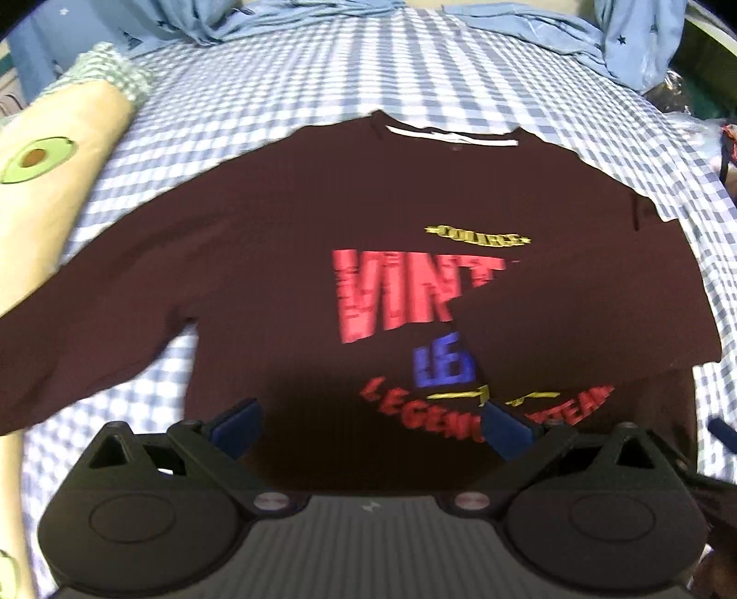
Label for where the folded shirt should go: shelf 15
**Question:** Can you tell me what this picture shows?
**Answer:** A dark maroon long-sleeved shirt with colourful lettering is spread on a blue-and-white checked sheet, with one sleeve folded across its front and a black gripper in the foreground.

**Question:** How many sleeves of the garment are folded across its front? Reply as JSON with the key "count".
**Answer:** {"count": 1}

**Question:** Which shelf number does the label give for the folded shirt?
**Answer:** The label gives shelf 15.

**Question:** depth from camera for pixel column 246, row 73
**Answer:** Maybe 51.9 cm.

